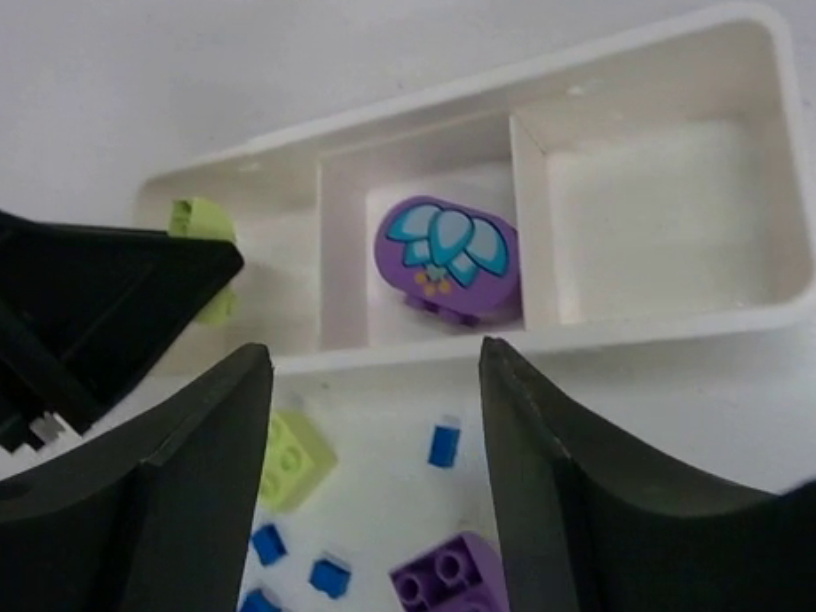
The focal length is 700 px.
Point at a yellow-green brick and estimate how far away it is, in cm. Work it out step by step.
Position in the image: (298, 455)
Endpoints: (292, 510), (306, 417)
Apparent size = sqrt((306 - 292)^2 + (510 - 417)^2) = 94 px
True size ≈ 4.1 cm
Depth = focal length * true size / apparent size = 700 * 4.1 / 94 = 30.5 cm
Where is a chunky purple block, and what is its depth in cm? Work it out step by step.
Position in the image: (444, 252)
Endpoints: (437, 312), (467, 208)
Apparent size = sqrt((467 - 437)^2 + (312 - 208)^2) = 108 px
True size ≈ 4.1 cm
Depth = focal length * true size / apparent size = 700 * 4.1 / 108 = 26.6 cm
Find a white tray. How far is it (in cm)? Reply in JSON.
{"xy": [641, 158], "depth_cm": 26.8}
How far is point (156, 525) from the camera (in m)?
0.08
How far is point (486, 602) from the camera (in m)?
0.21
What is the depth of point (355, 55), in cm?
35.4
